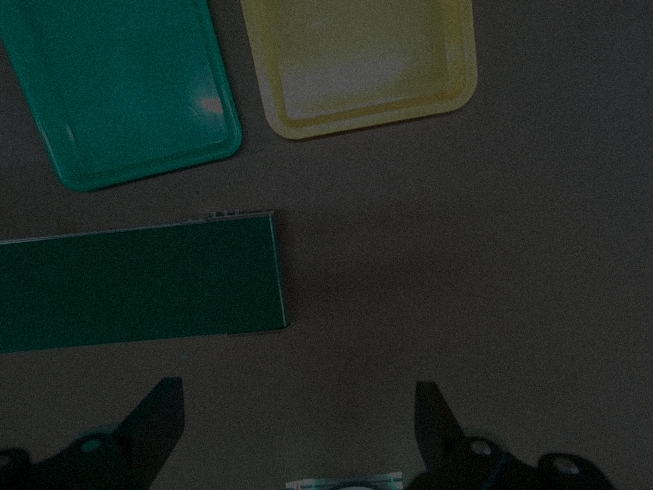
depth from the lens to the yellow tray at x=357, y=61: 0.499m
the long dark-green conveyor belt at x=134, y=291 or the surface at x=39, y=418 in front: the long dark-green conveyor belt at x=134, y=291
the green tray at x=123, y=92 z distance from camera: 0.511m
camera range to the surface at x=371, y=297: 0.582m
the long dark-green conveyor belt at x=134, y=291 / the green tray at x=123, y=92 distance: 0.260m
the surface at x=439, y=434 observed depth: 0.116m
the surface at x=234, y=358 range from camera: 0.609m
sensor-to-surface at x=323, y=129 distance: 0.502m
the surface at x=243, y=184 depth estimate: 0.541m
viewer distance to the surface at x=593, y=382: 0.617m
